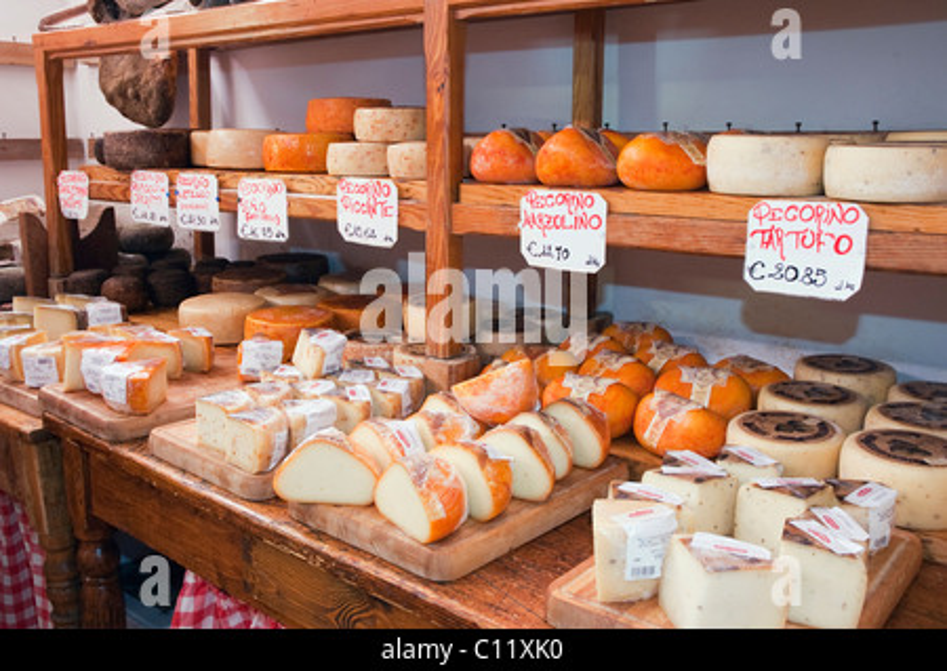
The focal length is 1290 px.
<question>Does the white price tag at pixel (807, 249) fit in 0.06 m of space side to side? True or false?</question>
<answer>False</answer>
<question>Identify whichever of the wheel of cheese at pixel (767, 163) and the wooden serving board at pixel (651, 615) lies farther from the camera.</question>
<answer>The wheel of cheese</answer>
<question>What's the z-distance of the white price tag at pixel (807, 249) from the camera?</question>
<answer>1.5 m</answer>
